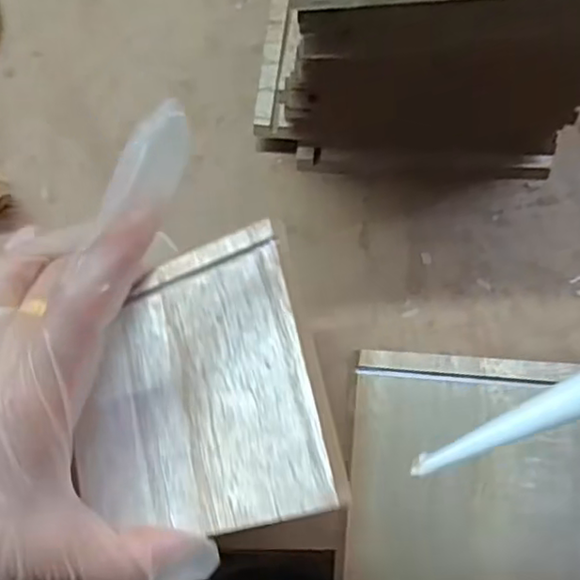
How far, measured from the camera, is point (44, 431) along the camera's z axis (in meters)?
0.180

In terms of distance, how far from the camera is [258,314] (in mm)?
227

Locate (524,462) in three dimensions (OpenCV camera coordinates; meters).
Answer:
(0.097, 0.076, 0.270)

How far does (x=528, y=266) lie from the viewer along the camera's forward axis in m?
0.295

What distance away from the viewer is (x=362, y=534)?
0.861ft

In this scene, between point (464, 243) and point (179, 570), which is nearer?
point (179, 570)

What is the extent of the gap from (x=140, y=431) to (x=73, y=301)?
70mm

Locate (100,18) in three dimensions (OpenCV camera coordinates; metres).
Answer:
(-0.096, -0.130, 0.322)

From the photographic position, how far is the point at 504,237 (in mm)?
300

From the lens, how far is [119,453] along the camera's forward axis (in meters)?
0.227

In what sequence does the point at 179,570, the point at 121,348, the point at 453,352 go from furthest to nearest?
the point at 453,352
the point at 121,348
the point at 179,570

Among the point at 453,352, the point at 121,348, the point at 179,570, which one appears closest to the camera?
the point at 179,570

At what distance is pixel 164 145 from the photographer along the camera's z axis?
0.182 metres

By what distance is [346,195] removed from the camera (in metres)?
0.303

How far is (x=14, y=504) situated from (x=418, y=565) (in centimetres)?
17.4

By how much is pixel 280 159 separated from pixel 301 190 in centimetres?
1.8

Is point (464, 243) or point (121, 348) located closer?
point (121, 348)

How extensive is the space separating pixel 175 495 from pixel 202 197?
0.473 ft

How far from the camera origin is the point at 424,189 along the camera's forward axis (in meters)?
0.301

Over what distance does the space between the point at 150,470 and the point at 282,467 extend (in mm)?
54

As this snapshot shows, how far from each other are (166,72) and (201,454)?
194 millimetres

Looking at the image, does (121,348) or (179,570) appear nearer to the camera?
(179,570)

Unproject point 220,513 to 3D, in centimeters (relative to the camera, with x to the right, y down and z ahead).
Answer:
(-2.4, 8.0, 20.6)
